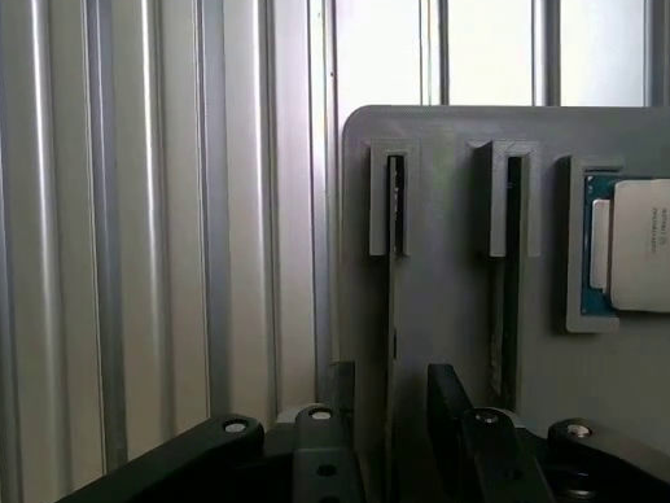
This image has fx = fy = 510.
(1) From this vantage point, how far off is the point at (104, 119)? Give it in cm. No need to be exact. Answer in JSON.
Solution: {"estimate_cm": 19}
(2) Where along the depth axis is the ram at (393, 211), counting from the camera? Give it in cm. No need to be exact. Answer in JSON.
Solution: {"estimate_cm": 15}
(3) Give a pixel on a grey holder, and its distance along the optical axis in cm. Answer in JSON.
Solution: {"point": [439, 178], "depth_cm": 17}
